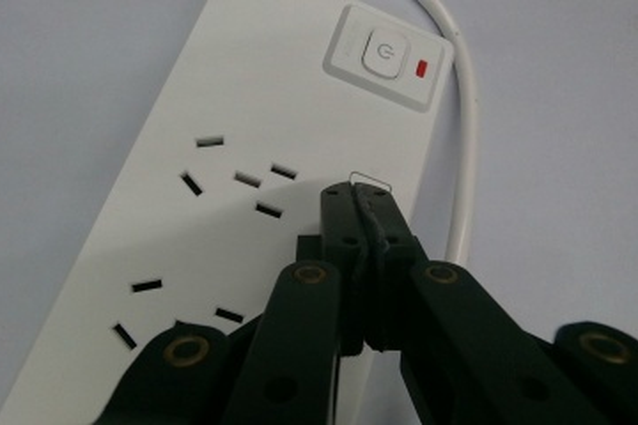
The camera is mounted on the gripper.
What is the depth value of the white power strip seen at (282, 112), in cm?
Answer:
approx. 12.0 centimeters
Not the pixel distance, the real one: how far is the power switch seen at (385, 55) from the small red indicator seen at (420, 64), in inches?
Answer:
approx. 0.5 inches
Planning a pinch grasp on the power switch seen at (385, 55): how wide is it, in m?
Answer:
approx. 0.013 meters
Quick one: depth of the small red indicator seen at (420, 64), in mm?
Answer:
approx. 132 millimeters
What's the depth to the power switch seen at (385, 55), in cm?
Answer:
approx. 12.9 centimeters
